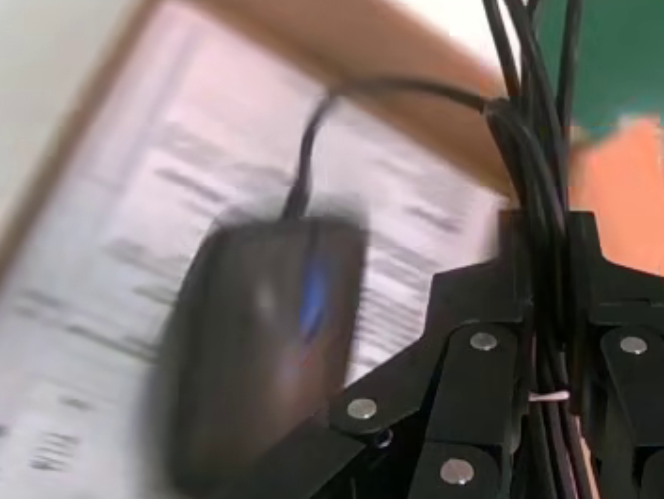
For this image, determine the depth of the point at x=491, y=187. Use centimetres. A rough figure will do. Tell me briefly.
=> Depth: 35 centimeters.
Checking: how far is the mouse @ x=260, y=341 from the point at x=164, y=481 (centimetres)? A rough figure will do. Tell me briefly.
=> Just about 5 centimeters.
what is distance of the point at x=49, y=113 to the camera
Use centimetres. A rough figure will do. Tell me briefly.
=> Looks like 29 centimeters.
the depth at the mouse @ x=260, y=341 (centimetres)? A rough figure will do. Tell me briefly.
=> 27 centimeters, roughly.
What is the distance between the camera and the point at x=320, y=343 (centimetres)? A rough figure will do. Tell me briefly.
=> 27 centimeters from the camera.
